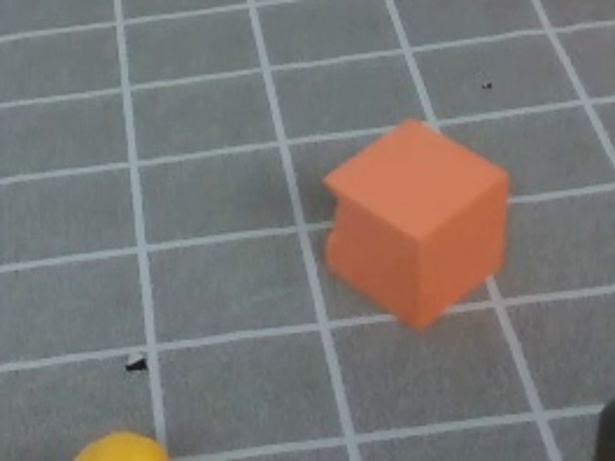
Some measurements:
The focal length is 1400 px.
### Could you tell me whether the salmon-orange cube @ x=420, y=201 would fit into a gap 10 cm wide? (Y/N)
Y

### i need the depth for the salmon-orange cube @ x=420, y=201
roughly 387 mm

